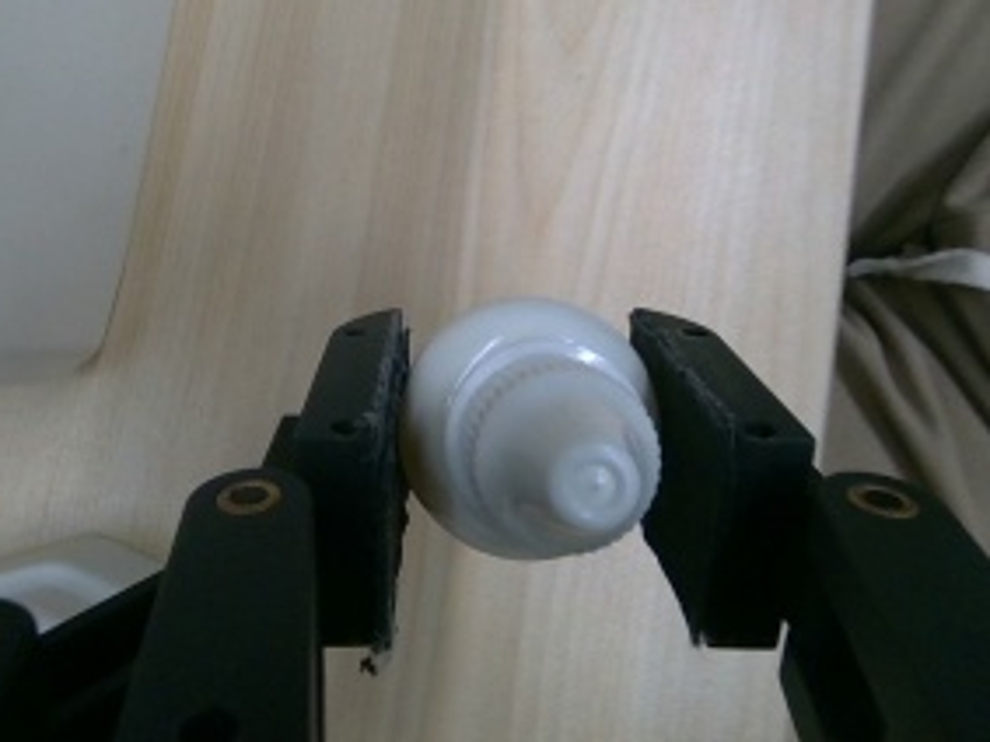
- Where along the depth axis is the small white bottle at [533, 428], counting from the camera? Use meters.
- about 0.079 m
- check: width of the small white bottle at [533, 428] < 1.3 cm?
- no
